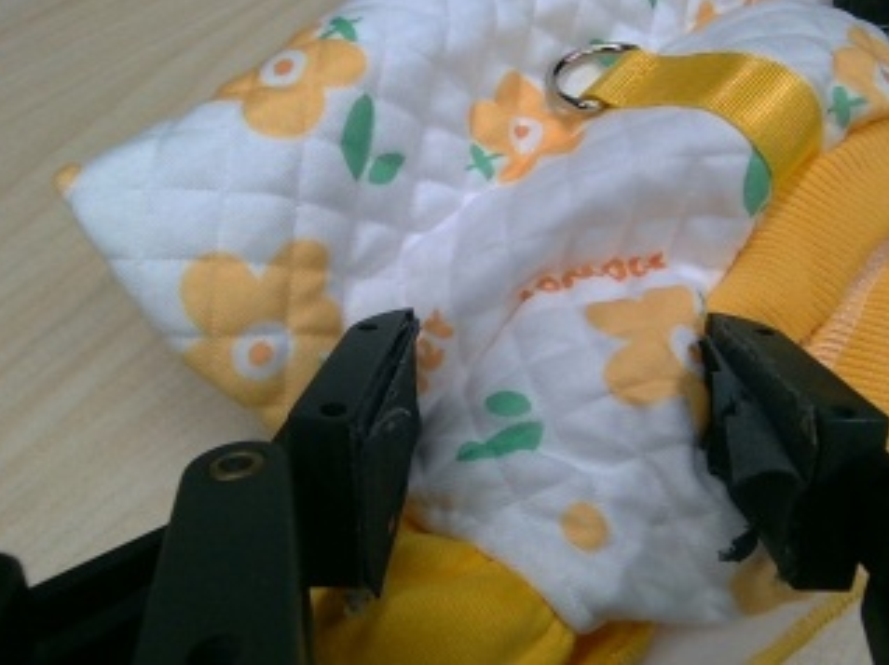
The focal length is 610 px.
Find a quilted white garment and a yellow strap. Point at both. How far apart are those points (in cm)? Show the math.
Quilted white garment: pixel (378, 183), depth ≈ 10.2 cm
Yellow strap: pixel (742, 85), depth ≈ 10.0 cm
Difference across the image ≈ 6.3 cm
Depth difference = 10.2 − 10.0 = 0.2 cm
Total distance = √(difference across the image² + depth difference²) = √(6.3² + 0.2²) = 6.3 cm
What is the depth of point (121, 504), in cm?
10.9
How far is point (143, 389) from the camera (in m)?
0.12
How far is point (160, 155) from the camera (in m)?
0.09
